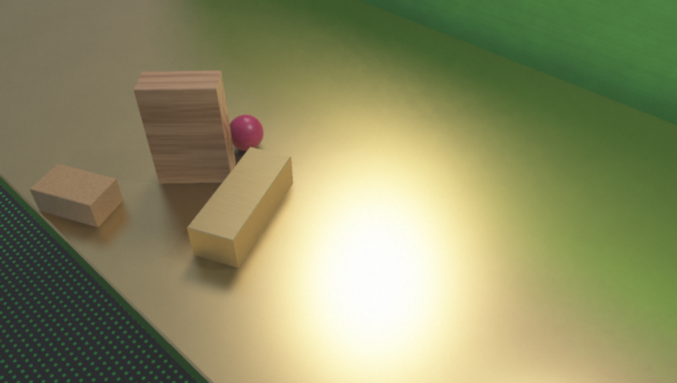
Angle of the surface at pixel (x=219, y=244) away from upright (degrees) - 0°
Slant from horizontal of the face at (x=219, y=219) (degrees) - 0°
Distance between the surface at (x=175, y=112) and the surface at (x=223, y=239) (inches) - 5.9 inches
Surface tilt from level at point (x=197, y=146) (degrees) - 90°
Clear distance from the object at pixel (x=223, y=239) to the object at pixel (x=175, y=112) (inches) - 0.6 inches
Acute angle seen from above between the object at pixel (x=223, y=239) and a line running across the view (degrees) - 69°
